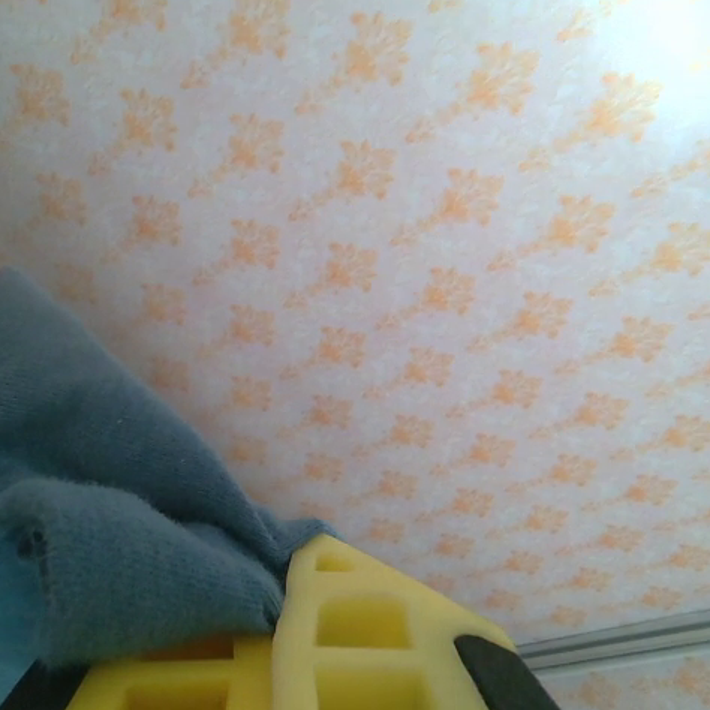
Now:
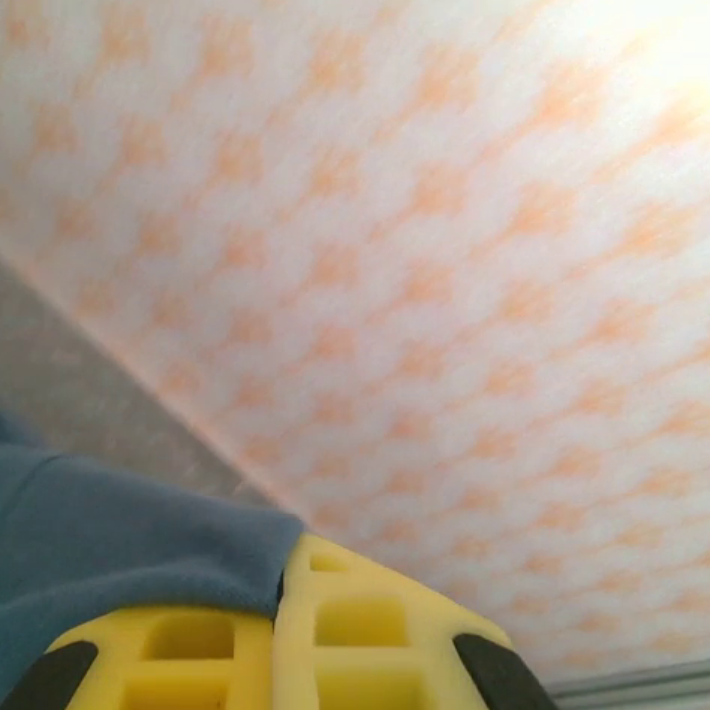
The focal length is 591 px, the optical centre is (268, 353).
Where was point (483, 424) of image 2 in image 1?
[399, 415]
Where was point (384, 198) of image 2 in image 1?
[306, 178]
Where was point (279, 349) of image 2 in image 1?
[192, 333]
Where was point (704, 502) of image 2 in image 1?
[602, 492]
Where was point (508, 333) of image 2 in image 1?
[428, 324]
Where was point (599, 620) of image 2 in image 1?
[501, 601]
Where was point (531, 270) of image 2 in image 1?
[453, 262]
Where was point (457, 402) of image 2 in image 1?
[375, 392]
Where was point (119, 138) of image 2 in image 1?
[14, 91]
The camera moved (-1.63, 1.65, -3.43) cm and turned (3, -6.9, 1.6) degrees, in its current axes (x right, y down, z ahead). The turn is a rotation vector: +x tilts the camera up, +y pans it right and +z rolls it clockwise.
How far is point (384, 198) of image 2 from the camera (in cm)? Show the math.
Same point in image 1: (306, 178)
Lens distortion: small
Corrected for the turn = (306, 178) rotated by (-3, 6.9, -1.6) degrees = (373, 207)
Parallax in x = 373 − 384 = -11 px
Pixels from centre = 373 − 268 = 105 px
Depth = (focal length × move right − pixels from centre × move ahead) / parallax = (591 × (-1.63) − 105 × (-3.43)) / (-11) = (-963.33 − (-360.15)) / (-11) = -603.18 / (-11) = 54.8 cm
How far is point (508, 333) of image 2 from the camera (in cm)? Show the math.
Same point in image 1: (428, 324)
Lens distortion: small
Corrected for the turn = (428, 324) rotated by (-3, 6.9, -1.6) degrees = (507, 349)
Parallax in y = 349 − 333 = 16 px
Pixels from centre = 349 − 353 = -4 px
Depth = (focal length × move down − pixels from centre × move ahead) / parallax = (591 × 1.65 − (-4) × (-3.43)) / 16 = (975.15 − 13.72) / 16 = 961.43 / 16 = 60.1 cm
